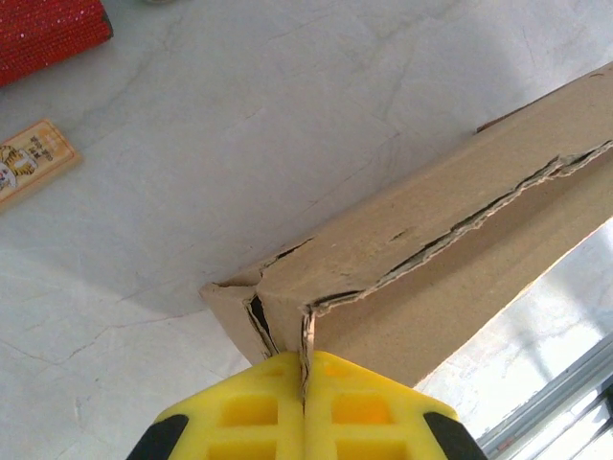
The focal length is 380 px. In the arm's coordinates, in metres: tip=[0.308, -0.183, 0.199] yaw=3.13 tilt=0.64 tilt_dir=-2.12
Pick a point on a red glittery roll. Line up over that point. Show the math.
Red glittery roll: at (43, 33)
Where the gripper would land: (213, 305)
Offset right in the picture ≈ -0.096 m
Offset up in the picture ≈ 0.153 m
Picture right, in the arm's axes = (cos(yaw), sin(yaw)) = (cos(3.13), sin(3.13)) = (-1.000, 0.012)
Picture up, in the arm's axes = (-sin(yaw), cos(yaw)) = (-0.012, -1.000)
Move = offset right × picture right + offset up × picture up = -0.096 × (-1.000, 0.012) + 0.153 × (-0.012, -1.000) = (0.094, -0.154) m
Goal = tip + move = (0.308, -0.183) + (0.094, -0.154) = (0.402, -0.337) m
Distance to move = √(0.094² + (-0.154)²) = 0.180 m
Already lined up (within 0.02 m)? 0.180 ≥ 0.02, so no
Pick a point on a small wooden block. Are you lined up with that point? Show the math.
Small wooden block: at (39, 153)
Where the gripper would land: (213, 305)
Offset right in the picture ≈ -0.101 m
Offset up in the picture ≈ 0.093 m
Picture right, in the arm's axes = (cos(yaw), sin(yaw)) = (cos(3.13), sin(3.13)) = (-1.000, 0.012)
Picture up, in the arm's axes = (-sin(yaw), cos(yaw)) = (-0.012, -1.000)
Move = offset right × picture right + offset up × picture up = -0.101 × (-1.000, 0.012) + 0.093 × (-0.012, -1.000) = (0.100, -0.094) m
Goal = tip + move = (0.308, -0.183) + (0.100, -0.094) = (0.408, -0.277) m
Distance to move = √(0.100² + (-0.094)²) = 0.137 m
Lined up (within 0.02 m)? 0.137 ≥ 0.02, so no
